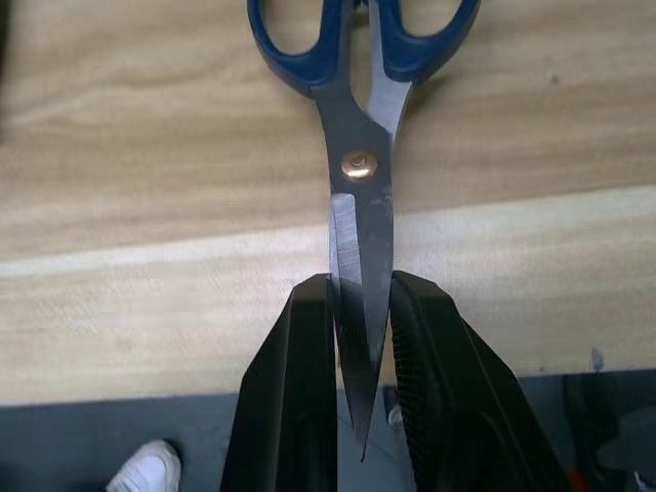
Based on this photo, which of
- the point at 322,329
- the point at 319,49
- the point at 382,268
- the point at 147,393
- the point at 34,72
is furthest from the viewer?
the point at 34,72

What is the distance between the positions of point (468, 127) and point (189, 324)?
117mm

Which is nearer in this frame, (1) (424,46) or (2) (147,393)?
(1) (424,46)

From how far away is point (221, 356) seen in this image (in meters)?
0.138

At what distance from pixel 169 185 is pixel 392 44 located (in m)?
0.092

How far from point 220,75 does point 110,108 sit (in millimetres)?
48

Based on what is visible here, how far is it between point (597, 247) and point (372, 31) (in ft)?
0.310

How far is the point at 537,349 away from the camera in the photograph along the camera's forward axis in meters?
0.123

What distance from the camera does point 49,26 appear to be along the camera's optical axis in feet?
0.570

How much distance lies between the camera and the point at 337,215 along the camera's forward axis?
0.332ft

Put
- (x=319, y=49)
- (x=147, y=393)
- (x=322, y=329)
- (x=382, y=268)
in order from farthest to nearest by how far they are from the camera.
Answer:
(x=147, y=393)
(x=319, y=49)
(x=382, y=268)
(x=322, y=329)

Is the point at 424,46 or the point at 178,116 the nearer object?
the point at 424,46

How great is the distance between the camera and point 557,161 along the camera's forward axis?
0.129 meters

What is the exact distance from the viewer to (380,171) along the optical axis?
102 mm

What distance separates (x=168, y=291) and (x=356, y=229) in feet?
0.265

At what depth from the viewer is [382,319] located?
94 mm

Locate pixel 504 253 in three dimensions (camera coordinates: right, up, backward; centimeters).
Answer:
(5.5, -0.2, -12.8)

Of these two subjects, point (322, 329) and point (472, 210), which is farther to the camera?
point (472, 210)

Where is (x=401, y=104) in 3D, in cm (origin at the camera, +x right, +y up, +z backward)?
(1.9, 3.9, -10.9)

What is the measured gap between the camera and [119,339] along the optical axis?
0.145 metres

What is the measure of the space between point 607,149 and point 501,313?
0.062m

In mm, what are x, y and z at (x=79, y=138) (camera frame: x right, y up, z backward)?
(-100, 44, -160)

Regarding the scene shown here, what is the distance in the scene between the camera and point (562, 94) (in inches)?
5.19
